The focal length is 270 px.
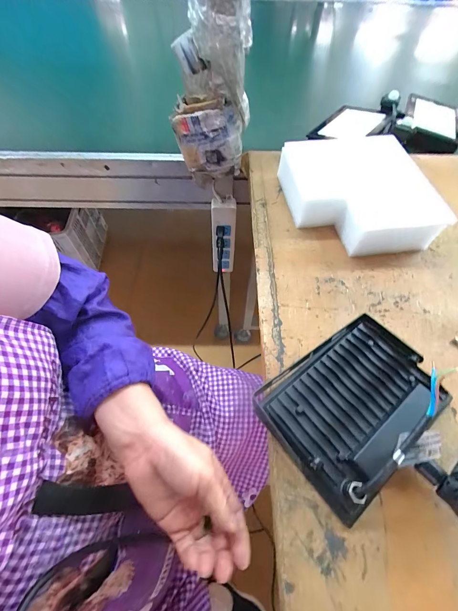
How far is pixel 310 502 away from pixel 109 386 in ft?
0.73

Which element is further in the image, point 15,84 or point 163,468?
point 15,84

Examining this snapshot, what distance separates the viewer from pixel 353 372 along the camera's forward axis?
307 mm

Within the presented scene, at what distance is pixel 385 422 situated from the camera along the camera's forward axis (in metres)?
0.27

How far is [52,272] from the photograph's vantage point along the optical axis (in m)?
0.28

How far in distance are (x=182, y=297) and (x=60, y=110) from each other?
49.54 inches

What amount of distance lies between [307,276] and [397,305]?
4.99 inches

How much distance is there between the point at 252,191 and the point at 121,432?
441 millimetres

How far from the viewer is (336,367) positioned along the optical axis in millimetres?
308

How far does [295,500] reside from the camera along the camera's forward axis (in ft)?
0.85

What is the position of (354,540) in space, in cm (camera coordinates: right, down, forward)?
(11.2, 21.0, 24.4)

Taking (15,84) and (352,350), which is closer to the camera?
(352,350)

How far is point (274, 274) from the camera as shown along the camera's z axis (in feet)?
1.29

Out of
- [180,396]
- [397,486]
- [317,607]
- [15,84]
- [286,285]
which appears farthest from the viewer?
[15,84]

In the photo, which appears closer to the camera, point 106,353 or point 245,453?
point 106,353

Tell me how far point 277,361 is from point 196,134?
423 millimetres

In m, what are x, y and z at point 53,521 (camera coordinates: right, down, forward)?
(-0.154, 0.189, 0.240)

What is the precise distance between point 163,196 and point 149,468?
0.59 m

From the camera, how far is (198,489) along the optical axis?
23.5cm

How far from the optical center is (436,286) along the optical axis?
396 mm

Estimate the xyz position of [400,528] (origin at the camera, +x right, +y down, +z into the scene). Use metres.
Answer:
(0.156, 0.204, 0.250)

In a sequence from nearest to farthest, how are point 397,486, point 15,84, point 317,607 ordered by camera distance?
point 317,607 < point 397,486 < point 15,84

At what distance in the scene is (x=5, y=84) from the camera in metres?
0.62
